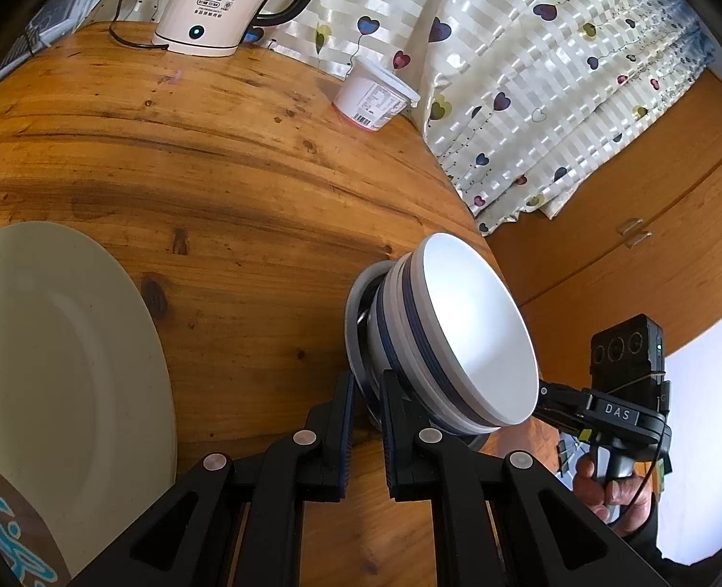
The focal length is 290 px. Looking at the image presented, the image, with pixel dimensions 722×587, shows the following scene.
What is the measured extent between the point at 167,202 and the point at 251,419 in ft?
0.454

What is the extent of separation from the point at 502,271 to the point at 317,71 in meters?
0.917

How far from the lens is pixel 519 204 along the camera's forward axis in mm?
881

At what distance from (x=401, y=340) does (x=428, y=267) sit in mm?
35

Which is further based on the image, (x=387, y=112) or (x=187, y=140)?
(x=387, y=112)

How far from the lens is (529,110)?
66.7 centimetres

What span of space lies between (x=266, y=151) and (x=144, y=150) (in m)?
0.110

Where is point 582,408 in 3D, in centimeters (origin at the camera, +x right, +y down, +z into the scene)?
(14.4, 7.3, 13.9)

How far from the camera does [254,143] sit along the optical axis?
0.225 metres

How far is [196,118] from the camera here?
0.196 m

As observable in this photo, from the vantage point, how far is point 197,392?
4.52 inches

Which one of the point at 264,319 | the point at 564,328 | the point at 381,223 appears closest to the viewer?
the point at 264,319

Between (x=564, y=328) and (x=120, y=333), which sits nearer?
(x=120, y=333)

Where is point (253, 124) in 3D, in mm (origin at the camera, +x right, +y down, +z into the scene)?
(-104, -165, 238)

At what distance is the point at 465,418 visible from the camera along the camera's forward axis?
0.366 ft

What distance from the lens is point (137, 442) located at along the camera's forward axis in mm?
66

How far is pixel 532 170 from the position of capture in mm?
801
